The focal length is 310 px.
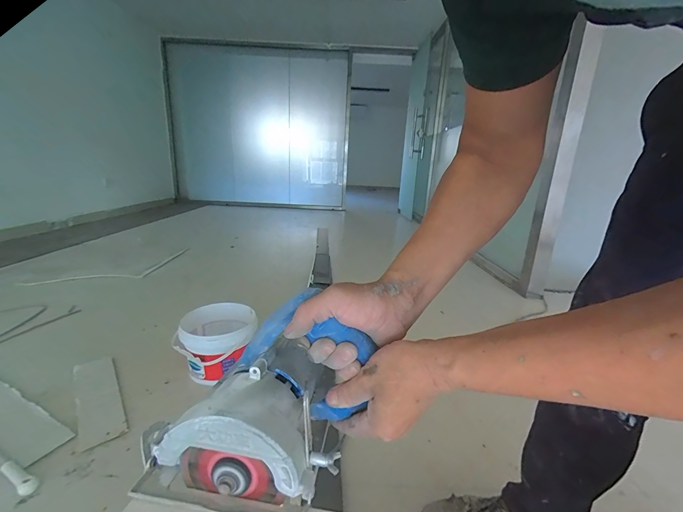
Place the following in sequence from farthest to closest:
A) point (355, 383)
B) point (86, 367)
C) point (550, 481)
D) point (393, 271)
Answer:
point (86, 367) → point (550, 481) → point (393, 271) → point (355, 383)

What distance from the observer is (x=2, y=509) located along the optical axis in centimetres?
59.5

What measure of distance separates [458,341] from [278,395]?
168 mm

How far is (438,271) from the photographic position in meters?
0.336

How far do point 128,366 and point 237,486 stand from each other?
3.095 feet

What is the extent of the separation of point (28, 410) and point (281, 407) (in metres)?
0.994

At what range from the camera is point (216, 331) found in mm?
1080

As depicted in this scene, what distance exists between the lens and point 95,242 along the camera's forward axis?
7.280ft

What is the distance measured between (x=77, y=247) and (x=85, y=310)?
3.327ft

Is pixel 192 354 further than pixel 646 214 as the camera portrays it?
Yes

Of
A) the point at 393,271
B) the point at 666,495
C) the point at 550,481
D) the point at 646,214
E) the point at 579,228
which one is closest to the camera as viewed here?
the point at 393,271

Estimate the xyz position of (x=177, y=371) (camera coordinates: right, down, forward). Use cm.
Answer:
(-51.8, 36.4, 99.1)

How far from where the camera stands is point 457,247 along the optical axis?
1.121ft

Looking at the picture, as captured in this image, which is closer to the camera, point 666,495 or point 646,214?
point 646,214

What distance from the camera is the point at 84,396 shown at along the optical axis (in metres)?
0.858

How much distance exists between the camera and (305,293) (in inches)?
12.18

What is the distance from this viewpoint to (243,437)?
0.819 feet

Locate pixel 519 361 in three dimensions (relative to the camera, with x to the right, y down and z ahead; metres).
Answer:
(0.126, 0.074, 0.221)

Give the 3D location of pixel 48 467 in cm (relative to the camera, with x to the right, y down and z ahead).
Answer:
(-63.4, 45.9, 67.9)

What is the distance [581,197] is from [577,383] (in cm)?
174.2

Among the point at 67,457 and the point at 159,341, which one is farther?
the point at 159,341

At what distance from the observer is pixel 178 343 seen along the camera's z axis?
0.939m

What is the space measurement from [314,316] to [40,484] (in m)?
0.785
